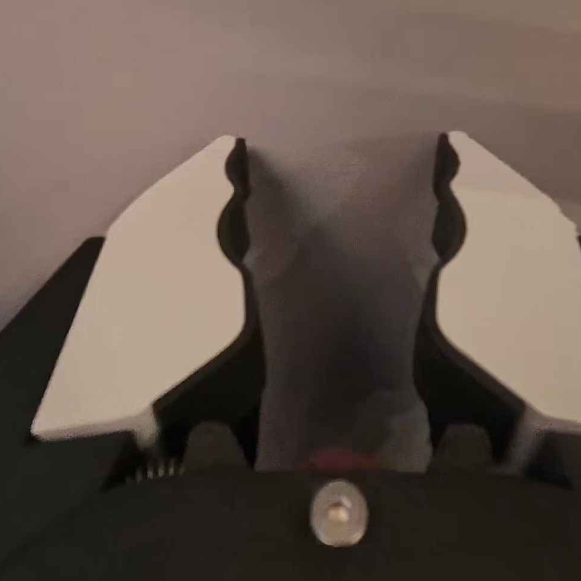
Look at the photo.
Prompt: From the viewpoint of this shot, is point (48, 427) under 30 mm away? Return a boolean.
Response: false

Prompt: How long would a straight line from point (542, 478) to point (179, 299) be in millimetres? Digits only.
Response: 58

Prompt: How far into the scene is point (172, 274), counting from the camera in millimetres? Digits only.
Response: 86

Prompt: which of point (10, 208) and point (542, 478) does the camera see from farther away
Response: point (10, 208)

